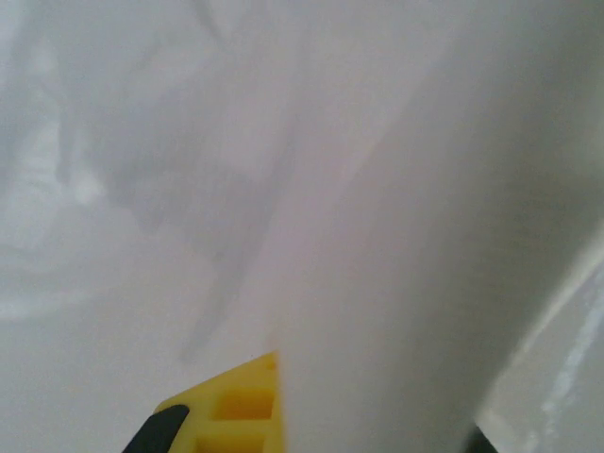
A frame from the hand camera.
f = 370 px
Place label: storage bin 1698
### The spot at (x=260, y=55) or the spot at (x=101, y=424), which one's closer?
The spot at (x=101, y=424) is in front.

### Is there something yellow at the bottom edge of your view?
Yes, there is.

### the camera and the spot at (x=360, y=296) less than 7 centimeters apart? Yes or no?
No

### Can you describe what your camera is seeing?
Pale, wrinkled white material fills most of the view, with part of a yellow gripper finger showing at the bottom and a grey area at the lower right.

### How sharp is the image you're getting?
Soft and rather blurry.

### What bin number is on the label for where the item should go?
Bin 1698.

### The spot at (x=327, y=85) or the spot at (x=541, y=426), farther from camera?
The spot at (x=327, y=85), it's more distant.

